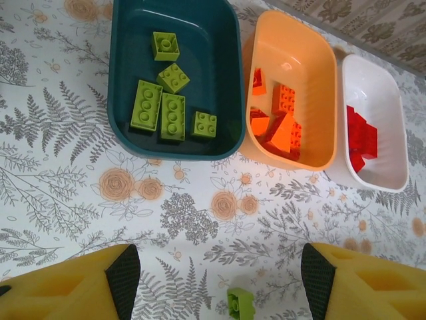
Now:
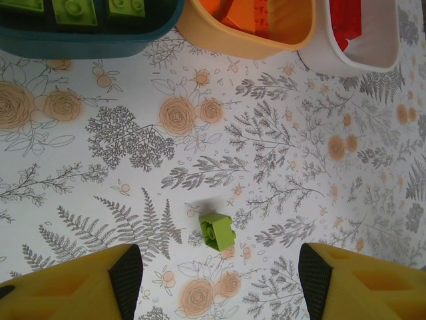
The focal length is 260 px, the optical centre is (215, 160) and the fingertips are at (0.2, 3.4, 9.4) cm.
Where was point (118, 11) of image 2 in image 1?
[199, 132]
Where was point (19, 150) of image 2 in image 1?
[118, 215]
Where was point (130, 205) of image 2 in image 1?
[179, 268]
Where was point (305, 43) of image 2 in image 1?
[326, 167]
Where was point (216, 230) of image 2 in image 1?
[240, 303]
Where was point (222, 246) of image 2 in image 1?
[243, 318]
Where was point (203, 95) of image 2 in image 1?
[245, 192]
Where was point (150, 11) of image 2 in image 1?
[219, 134]
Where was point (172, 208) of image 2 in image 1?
[208, 277]
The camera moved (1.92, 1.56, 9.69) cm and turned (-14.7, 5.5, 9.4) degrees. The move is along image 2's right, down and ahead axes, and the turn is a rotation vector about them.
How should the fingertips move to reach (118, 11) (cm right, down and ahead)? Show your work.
Match in image 1: (199, 132)
Lens distortion: small
With the camera's turn undone = (199, 132) rotated by (14.7, -5.5, -9.4) degrees = (161, 66)
Disparity in y = 66 - 11 = 55 px
Pixels from centre = 66 - 160 = -94 px
Depth = (focal length × move down - pixels from centre × move ahead) / disparity = (260 × 1.56 - (-94) × 9.69) / 55 = (405.6 - (-910.86)) / 55 = 1316.46 / 55 = 23.9 cm
Right of the camera ≈ -9.0 cm
Down from the camera ≈ -13.8 cm
From the fingertips = (right, down, depth) - fingertips = (-9.0, -13.8, 23.9) - (0.2, 3.4, 9.4) = (-9.2, -17.2, 14.5) cm
Would the fingertips close on that exact spot? no
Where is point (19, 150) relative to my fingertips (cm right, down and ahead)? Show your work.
Match in image 1: (118, 215)
Lens distortion: small
With the camera's turn undone = (118, 215) rotated by (14.7, -5.5, -9.4) degrees = (97, 166)
Disparity in x = 97 - 19 = 78 px
Pixels from centre = 97 - 215 = -118 px
Depth = (focal length × move right - pixels from centre × move ahead) / disparity = (260 × 1.92 - (-118) × 9.69) / 78 = (499.2 - (-1143.42)) / 78 = 1642.62 / 78 = 21.1 cm
Right of the camera ≈ -16.1 cm
Down from the camera ≈ -0.8 cm
From the fingertips = (right, down, depth) - fingertips = (-16.1, -0.8, 21.1) - (0.2, 3.4, 9.4) = (-16.3, -4.2, 11.7) cm
Would the fingertips close on that exact spot? no
